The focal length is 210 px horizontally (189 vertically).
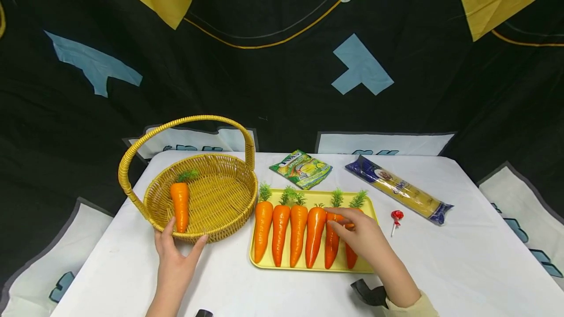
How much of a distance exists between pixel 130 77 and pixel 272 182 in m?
0.439

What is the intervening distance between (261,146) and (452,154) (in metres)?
0.633

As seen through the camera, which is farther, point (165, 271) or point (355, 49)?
point (355, 49)

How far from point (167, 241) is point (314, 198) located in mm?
332

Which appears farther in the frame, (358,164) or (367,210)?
(358,164)

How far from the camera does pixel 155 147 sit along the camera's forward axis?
0.674 m

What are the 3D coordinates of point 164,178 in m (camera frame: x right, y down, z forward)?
(-0.311, 0.057, 0.540)

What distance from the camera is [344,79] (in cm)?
50.1

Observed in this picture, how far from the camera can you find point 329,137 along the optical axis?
26.27 inches

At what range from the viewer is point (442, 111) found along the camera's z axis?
1.881 ft

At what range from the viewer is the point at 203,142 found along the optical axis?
68.4 centimetres

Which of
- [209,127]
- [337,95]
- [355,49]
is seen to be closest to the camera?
[355,49]

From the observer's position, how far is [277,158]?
695 mm

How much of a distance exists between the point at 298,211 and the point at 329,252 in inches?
4.62

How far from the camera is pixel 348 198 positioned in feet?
1.893

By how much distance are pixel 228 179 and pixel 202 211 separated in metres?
0.123

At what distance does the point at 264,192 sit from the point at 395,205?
349 millimetres

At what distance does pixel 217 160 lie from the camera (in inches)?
23.64

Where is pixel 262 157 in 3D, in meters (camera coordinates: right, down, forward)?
(-0.087, -0.003, 0.726)

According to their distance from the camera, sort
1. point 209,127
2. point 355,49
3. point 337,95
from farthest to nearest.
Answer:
point 209,127 > point 337,95 > point 355,49

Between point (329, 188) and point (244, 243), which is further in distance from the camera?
point (329, 188)

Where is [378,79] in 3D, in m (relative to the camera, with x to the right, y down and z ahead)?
(0.211, -0.206, 0.501)

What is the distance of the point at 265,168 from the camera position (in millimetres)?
670
